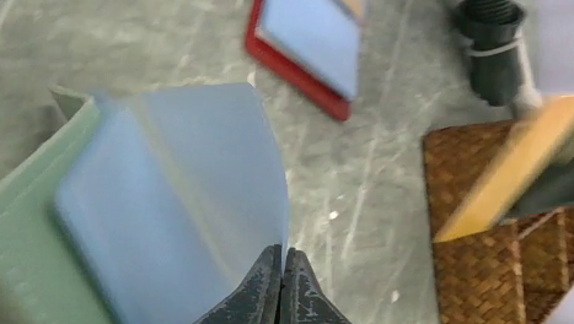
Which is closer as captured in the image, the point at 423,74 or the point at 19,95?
the point at 19,95

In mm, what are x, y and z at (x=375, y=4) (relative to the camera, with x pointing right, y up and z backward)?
(73, 128, -439)

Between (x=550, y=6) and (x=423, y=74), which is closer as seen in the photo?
(x=423, y=74)

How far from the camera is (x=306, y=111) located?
1.175 feet

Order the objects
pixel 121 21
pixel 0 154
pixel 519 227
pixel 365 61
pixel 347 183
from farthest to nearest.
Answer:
pixel 519 227 > pixel 365 61 > pixel 347 183 > pixel 121 21 > pixel 0 154

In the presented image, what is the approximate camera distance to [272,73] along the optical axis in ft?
1.10

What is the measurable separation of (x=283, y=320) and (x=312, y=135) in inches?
10.80

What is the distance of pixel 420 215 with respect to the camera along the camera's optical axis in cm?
46.8

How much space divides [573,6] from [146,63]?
788 mm

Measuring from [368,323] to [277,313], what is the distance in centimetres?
32.0

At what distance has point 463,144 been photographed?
45.3 cm

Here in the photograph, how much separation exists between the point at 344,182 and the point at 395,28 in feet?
0.52

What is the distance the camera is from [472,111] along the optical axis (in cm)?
57.8

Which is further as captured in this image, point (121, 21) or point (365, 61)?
point (365, 61)

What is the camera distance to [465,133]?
0.46 metres

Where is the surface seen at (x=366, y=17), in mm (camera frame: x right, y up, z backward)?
(64, 114, -426)

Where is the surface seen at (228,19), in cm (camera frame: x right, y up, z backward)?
(-3.3, 8.1, -31.0)

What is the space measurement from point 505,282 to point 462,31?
0.26 m

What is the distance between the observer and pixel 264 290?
0.11 meters

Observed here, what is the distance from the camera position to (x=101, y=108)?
243 mm

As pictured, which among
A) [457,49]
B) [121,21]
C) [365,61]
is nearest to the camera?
[121,21]

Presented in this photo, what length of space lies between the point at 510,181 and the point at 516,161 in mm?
14

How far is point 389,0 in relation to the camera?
0.46 meters
